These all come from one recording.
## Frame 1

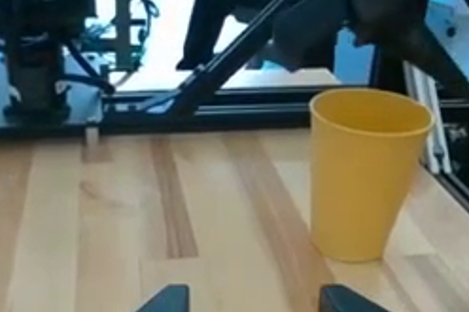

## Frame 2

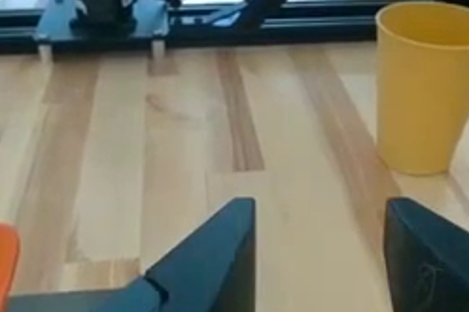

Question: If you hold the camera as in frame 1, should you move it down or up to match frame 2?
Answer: Down.

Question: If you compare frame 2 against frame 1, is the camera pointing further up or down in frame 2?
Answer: Down.

